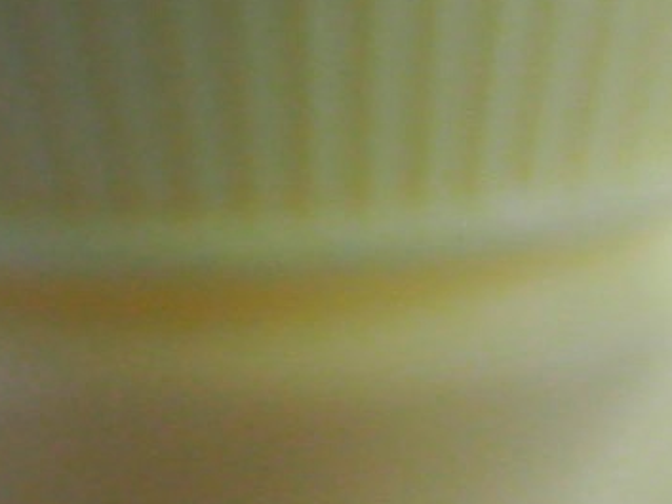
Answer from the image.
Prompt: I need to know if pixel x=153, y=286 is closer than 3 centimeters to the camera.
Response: Nope

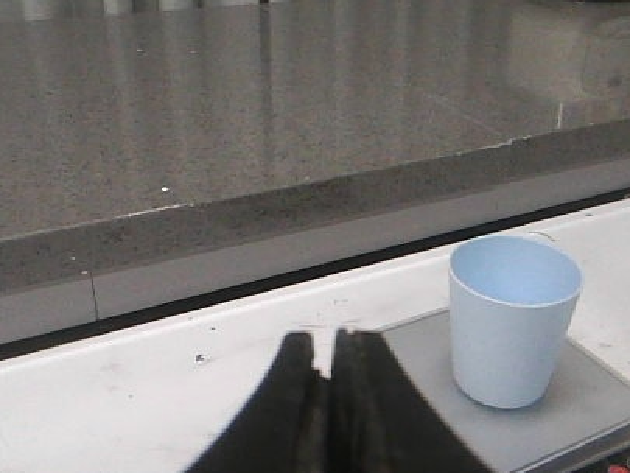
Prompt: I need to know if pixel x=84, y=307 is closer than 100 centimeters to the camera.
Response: Yep

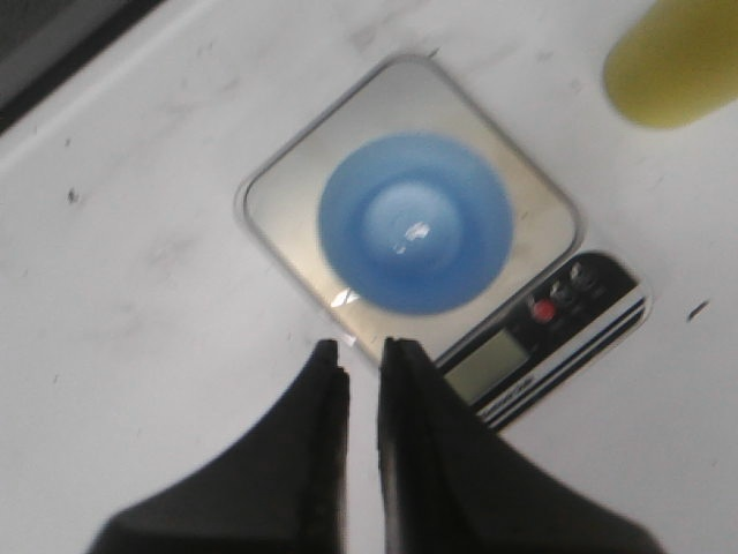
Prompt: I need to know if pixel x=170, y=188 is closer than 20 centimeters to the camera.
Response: Nope

